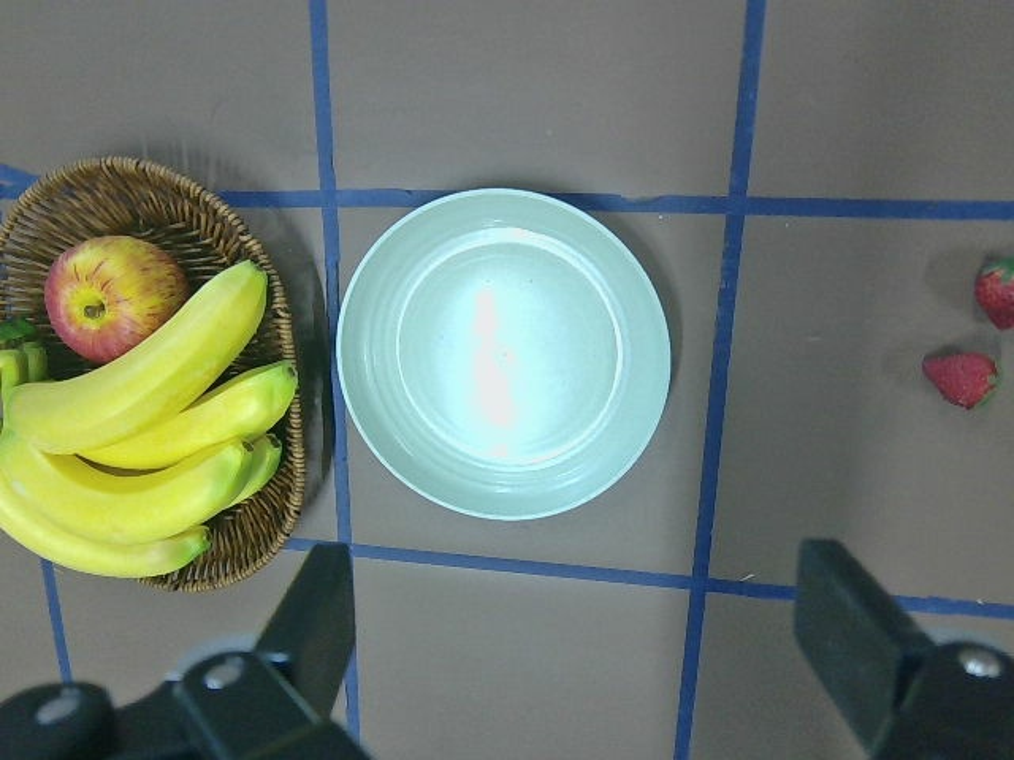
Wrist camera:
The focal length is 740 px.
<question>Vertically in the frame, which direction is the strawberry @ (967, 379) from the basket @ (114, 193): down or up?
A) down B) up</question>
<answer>A)</answer>
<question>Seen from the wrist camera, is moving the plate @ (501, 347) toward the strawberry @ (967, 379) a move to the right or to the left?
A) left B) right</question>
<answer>B)</answer>
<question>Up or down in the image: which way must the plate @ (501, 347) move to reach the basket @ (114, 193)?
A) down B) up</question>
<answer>B)</answer>
